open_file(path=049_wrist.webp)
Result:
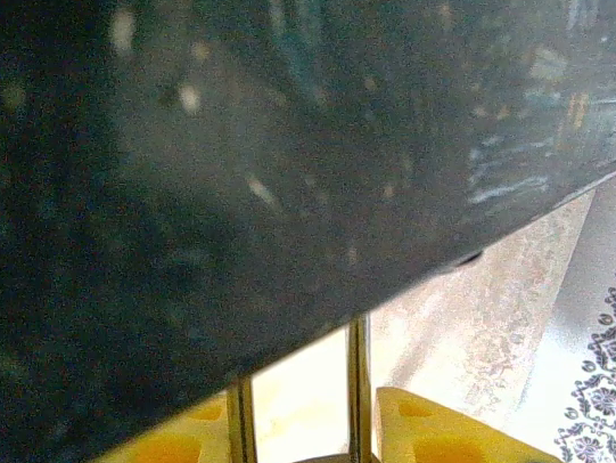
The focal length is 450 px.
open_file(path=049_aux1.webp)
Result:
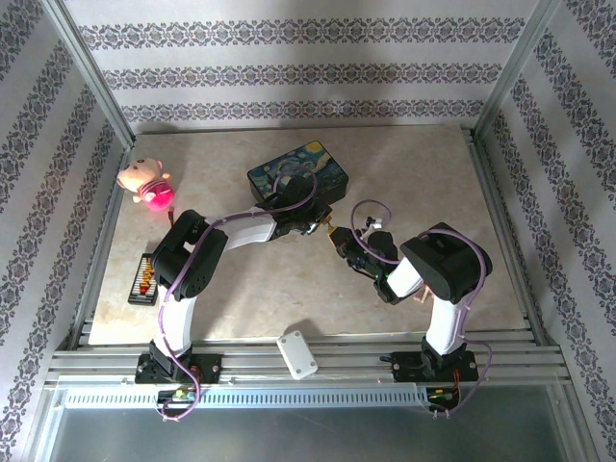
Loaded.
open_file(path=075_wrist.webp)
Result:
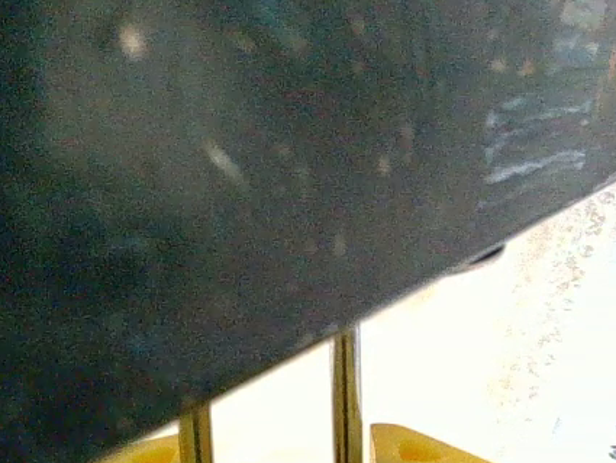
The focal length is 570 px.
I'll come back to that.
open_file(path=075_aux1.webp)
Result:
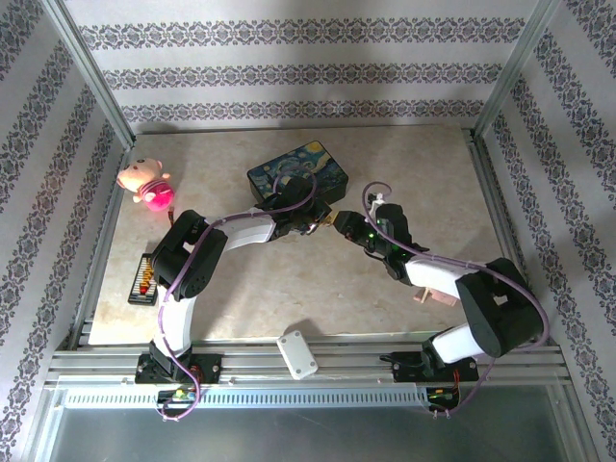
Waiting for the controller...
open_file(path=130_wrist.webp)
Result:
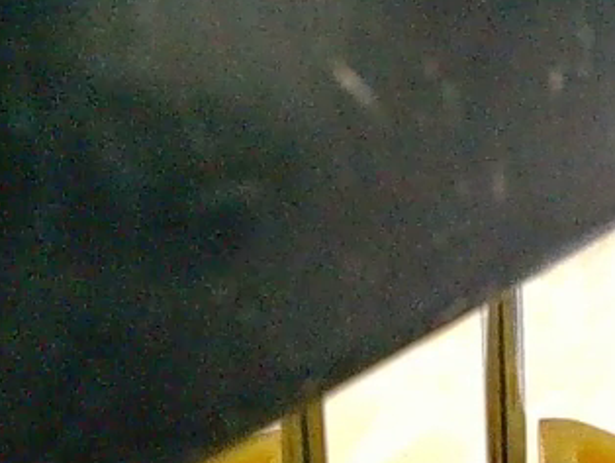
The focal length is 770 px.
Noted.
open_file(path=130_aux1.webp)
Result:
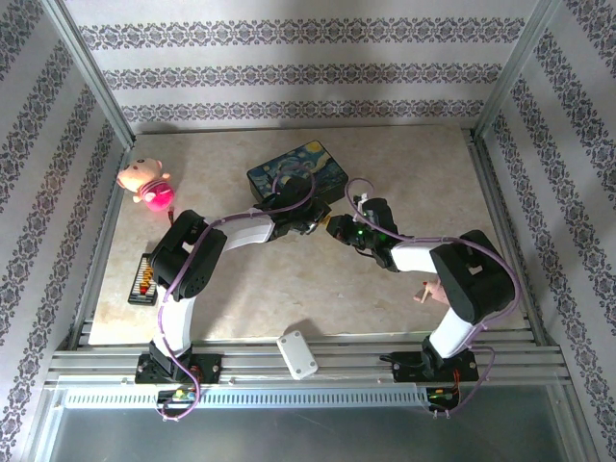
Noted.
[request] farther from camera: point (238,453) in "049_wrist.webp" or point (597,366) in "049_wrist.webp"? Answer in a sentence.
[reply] Checking point (238,453) in "049_wrist.webp" against point (597,366) in "049_wrist.webp", the farther from the camera turns out to be point (597,366) in "049_wrist.webp".
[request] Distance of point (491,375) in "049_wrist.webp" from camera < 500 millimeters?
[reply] Yes.
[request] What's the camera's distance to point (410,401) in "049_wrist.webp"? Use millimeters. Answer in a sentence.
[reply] Seen from the camera, point (410,401) in "049_wrist.webp" lies at a depth of 82 millimeters.
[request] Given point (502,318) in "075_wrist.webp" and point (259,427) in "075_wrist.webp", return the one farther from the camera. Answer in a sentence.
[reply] Of point (502,318) in "075_wrist.webp" and point (259,427) in "075_wrist.webp", the more remote from the camera is point (502,318) in "075_wrist.webp".
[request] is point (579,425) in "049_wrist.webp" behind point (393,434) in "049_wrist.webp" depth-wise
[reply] Yes.
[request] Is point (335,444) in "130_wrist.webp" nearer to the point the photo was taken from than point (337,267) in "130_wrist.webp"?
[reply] No.
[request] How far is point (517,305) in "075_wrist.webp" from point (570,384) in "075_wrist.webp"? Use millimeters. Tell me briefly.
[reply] Straight-line distance, point (517,305) in "075_wrist.webp" to point (570,384) in "075_wrist.webp": 294 millimeters.
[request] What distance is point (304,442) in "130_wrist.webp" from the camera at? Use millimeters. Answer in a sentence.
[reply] Point (304,442) in "130_wrist.webp" has a depth from the camera of 78 millimeters.
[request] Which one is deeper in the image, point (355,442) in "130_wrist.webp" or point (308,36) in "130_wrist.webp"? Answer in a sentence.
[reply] Comparing point (308,36) in "130_wrist.webp" with point (355,442) in "130_wrist.webp", the object at greater depth is point (355,442) in "130_wrist.webp".
